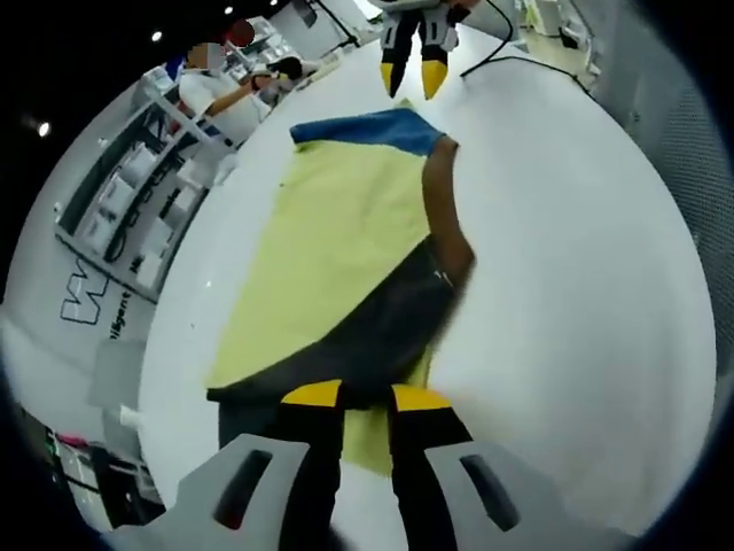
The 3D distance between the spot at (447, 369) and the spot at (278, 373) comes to 5 in.
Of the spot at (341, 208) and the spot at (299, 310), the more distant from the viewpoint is the spot at (341, 208).
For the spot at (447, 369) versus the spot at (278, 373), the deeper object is the spot at (278, 373).
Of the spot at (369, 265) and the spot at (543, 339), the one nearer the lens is the spot at (543, 339).
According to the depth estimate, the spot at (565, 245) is 4 in from the camera.
